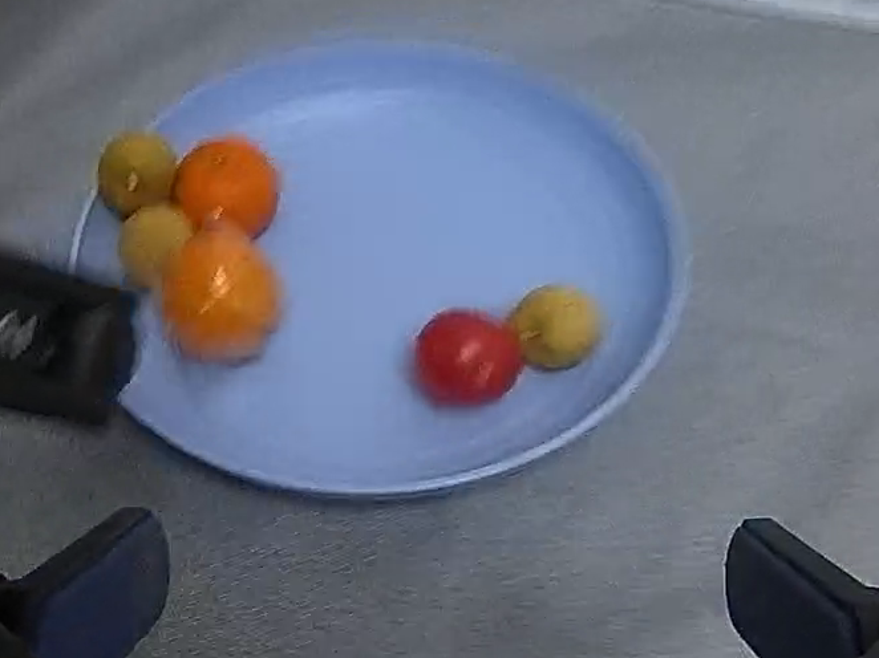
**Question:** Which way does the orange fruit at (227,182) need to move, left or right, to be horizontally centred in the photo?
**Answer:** right

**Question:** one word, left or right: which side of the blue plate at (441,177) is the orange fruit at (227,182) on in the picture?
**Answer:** left

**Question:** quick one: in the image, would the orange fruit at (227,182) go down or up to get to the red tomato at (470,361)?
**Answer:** down

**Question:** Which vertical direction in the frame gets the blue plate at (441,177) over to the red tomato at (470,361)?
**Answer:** down

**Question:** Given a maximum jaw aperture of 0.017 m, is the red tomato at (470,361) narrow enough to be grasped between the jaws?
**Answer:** No.

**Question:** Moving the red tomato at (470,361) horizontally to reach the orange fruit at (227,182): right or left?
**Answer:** left

